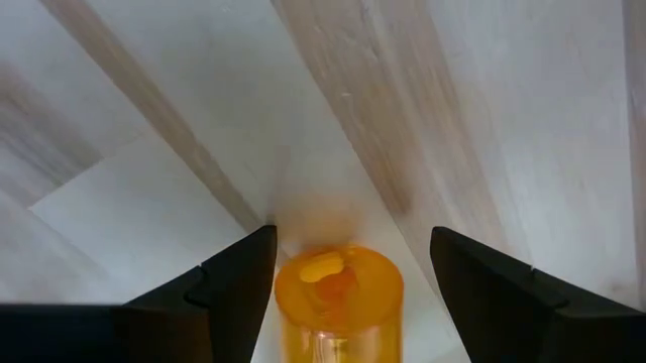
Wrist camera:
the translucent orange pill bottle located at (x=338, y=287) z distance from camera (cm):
9.6
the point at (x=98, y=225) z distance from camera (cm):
9.0
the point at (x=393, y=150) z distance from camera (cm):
9.6
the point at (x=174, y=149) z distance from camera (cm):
8.4
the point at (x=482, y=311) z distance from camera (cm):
7.7
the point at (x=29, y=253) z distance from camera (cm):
9.0
